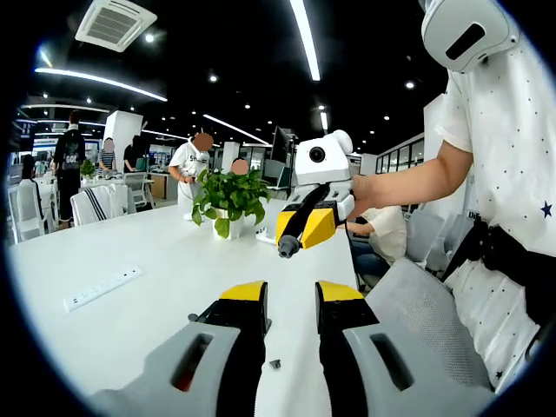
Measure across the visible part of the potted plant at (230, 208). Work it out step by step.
Real size ≈ 27.4 cm
Opposite edges: (230, 238), (231, 172)
Apparent size = sqrt((231 - 230)^2 + (238 - 172)^2) = 66 px
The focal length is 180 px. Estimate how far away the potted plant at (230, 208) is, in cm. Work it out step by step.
Distance = focal length * real size / apparent size = 180 * 27.4 / 66 = 74.7 cm
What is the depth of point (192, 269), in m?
0.47
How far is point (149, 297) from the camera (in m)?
0.30
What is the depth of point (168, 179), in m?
3.88
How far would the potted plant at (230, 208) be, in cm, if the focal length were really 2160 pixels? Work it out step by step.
Distance = focal length * real size / apparent size = 2160 * 27.4 / 66 = 896.7 cm
